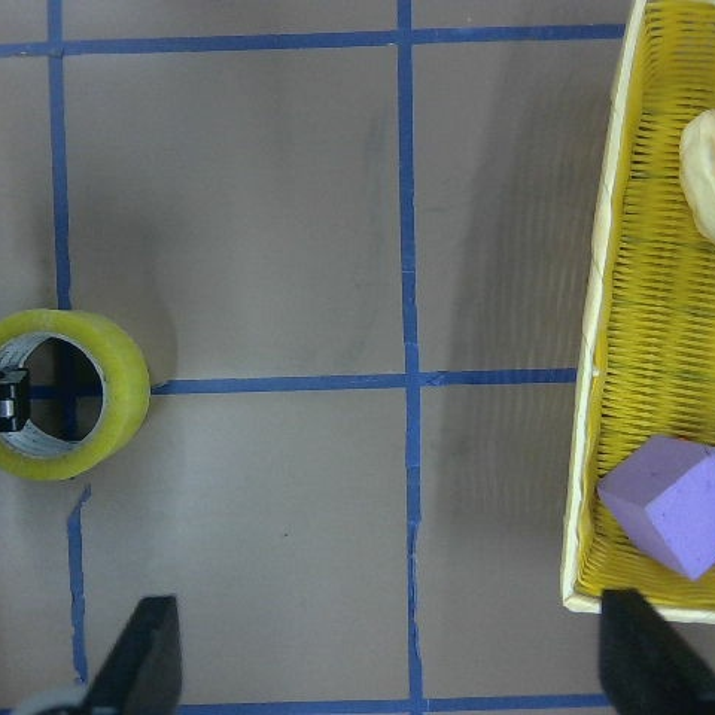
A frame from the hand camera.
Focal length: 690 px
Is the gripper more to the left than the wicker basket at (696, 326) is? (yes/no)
yes

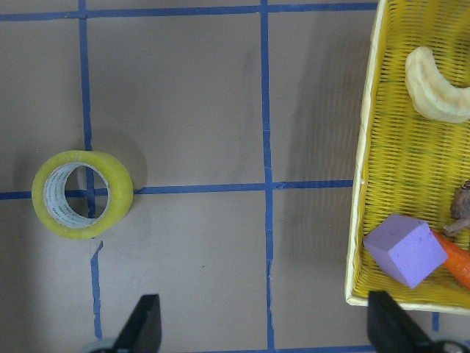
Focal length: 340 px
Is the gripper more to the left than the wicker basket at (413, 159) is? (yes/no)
yes

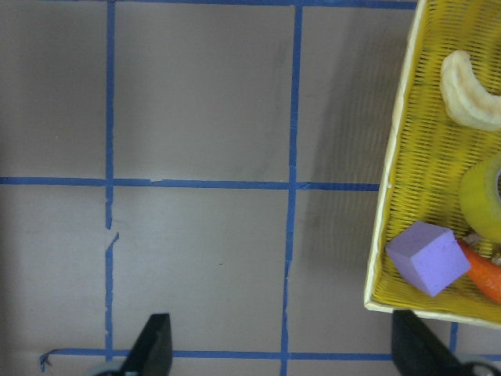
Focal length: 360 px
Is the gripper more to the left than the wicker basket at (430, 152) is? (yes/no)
yes

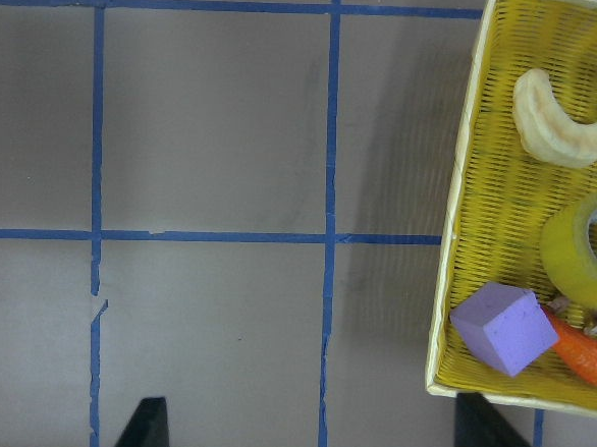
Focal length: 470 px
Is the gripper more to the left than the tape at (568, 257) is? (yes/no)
yes

